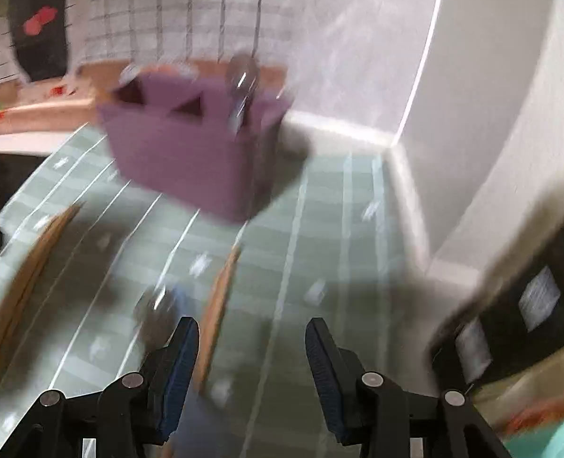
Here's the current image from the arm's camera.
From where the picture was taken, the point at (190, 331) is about 10 cm away.
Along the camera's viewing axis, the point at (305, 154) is 36 cm out.
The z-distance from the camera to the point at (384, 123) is 32 cm.
